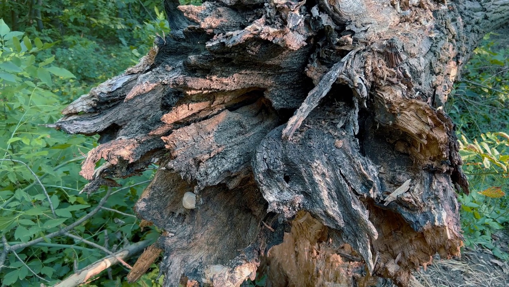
Input: What is the distance between the wood splinter at (x=143, y=263) and the point at (x=124, y=153), measured point to point in mm?
Output: 238 mm.
Input: The point at (x=435, y=175) and the point at (x=402, y=161): distance in mm?
Output: 52 mm.
Input: The point at (x=402, y=161) is less than 460 mm from camera, true? Reply YES or NO.
Output: NO.
Input: How far does the camera sit from the point at (x=72, y=116) in mm?
Output: 685 mm.
Input: How far is the wood splinter at (x=143, y=263) from me, looking through this camera in mm?
Output: 733 mm.
